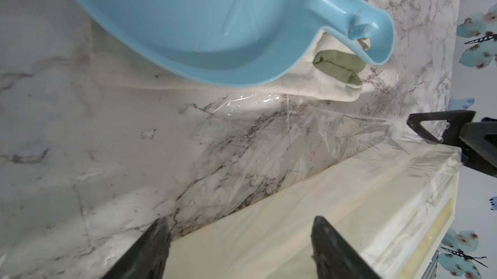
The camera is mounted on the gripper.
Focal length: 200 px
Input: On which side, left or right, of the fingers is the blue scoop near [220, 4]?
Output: Left.
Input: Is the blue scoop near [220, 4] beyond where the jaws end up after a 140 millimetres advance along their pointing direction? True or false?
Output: False.
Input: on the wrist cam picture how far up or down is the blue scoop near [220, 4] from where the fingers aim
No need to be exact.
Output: Up 89 millimetres.
